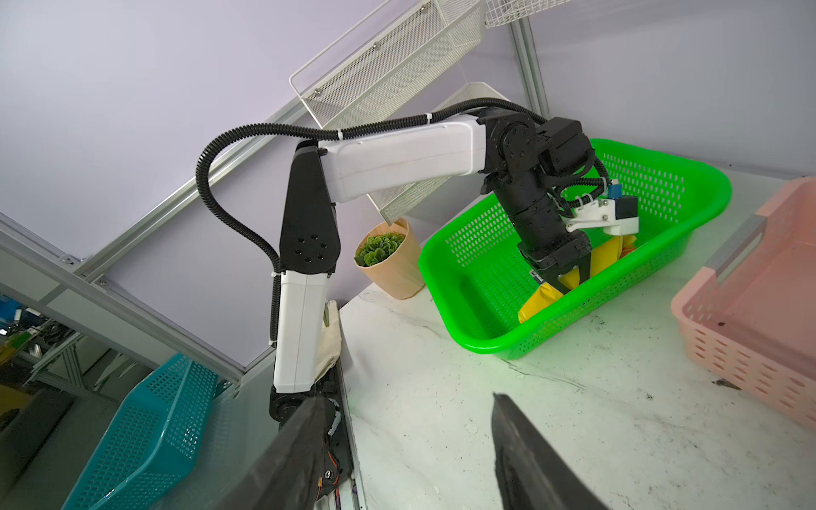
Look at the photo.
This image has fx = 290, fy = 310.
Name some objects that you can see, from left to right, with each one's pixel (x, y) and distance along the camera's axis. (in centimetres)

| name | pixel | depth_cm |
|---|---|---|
| teal plastic basket | [152, 442] | 73.4 |
| white wire basket | [382, 62] | 56.3 |
| potted green plant | [389, 255] | 58.9 |
| green plastic basket | [473, 269] | 56.9 |

